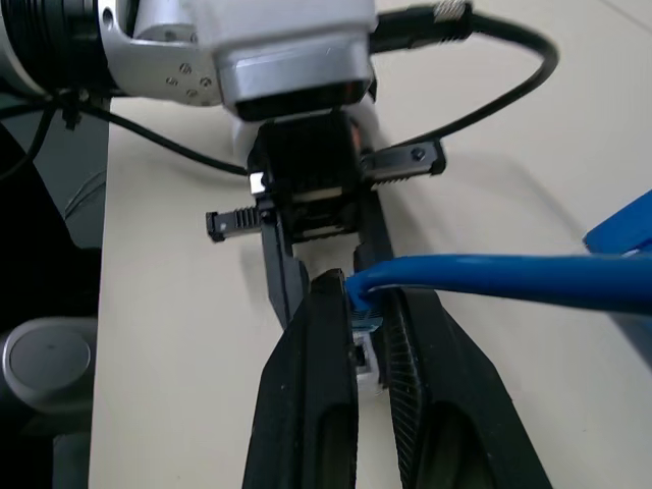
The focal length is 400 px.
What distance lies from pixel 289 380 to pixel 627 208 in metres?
0.156

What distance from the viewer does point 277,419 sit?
0.060m

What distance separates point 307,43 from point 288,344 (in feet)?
0.243

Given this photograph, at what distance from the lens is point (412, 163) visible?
0.159 meters

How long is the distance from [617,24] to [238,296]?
1.108 feet

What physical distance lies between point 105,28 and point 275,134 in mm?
98

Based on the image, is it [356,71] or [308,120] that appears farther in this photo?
[308,120]

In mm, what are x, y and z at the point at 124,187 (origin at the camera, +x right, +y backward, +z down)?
(-125, -255, -36)

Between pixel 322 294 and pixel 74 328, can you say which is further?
pixel 74 328

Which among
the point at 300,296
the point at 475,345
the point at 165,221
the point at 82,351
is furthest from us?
the point at 82,351

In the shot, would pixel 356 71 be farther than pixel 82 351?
No

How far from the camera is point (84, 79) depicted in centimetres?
19.4

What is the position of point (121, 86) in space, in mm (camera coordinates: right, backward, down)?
(-98, -195, -78)

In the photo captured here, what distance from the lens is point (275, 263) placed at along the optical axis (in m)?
0.153

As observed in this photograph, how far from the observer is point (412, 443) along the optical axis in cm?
6.4

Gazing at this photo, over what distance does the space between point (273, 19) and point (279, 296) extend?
0.090 metres

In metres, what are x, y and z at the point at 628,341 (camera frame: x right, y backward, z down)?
(0.136, -0.177, 0.043)

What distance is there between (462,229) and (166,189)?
177 millimetres

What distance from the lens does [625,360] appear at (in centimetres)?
17.3

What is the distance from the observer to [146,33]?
0.564ft

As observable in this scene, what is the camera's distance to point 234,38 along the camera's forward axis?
0.097 meters

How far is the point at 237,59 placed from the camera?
3.93 inches

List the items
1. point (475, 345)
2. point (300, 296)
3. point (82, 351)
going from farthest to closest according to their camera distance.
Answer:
point (82, 351) → point (300, 296) → point (475, 345)
